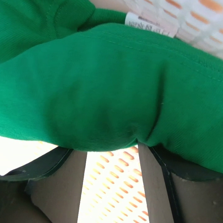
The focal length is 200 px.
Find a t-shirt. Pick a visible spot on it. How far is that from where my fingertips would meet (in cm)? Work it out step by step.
Where the fingertips would meet: pixel (113, 134), depth ≈ 14.9 cm
T-shirt: pixel (105, 79), depth ≈ 9.7 cm
Forward = object depth − fingertip depth = 9.7 − 14.9 = -5.2 cm
Right of the fingertips ≈ -0.4 cm
Down from the fingertips ≈ -3.2 cm
Straight-line distance = √(forward² + right² + down²) = √((-5.2)² + (-0.4)² + (-3.2)²) = 6.1 cm
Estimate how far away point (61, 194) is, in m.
0.080
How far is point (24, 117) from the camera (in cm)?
10.2
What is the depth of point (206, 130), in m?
0.091
